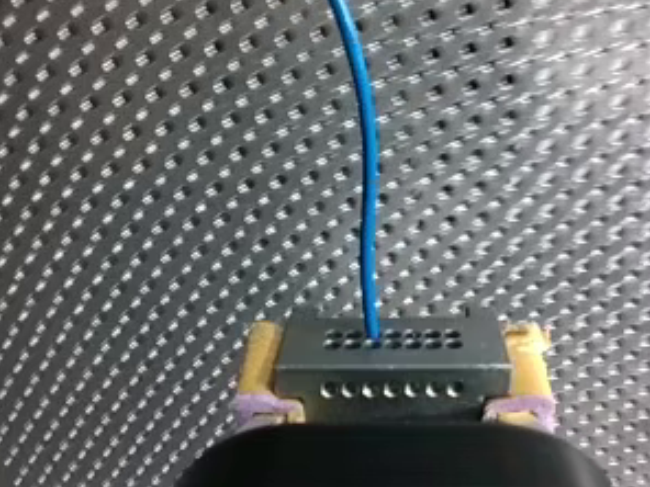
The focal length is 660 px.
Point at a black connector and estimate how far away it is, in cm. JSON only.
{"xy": [391, 363], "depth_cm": 11.3}
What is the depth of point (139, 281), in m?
0.43
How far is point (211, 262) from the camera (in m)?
0.43
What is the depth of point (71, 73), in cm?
38.0
